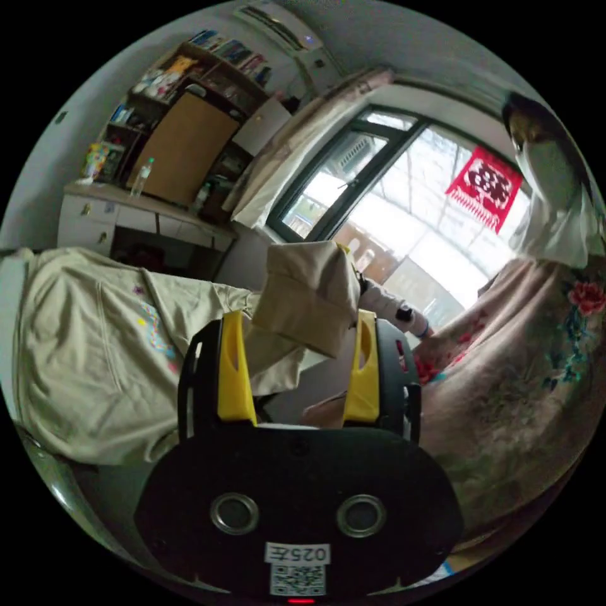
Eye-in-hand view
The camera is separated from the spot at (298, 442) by 46 millimetres.
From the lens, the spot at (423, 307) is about 994 millimetres away.
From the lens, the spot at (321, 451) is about 43 millimetres away.
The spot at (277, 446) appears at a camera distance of 45 millimetres.
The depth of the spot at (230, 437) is 46 millimetres.
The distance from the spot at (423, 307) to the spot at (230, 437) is 1234 millimetres.
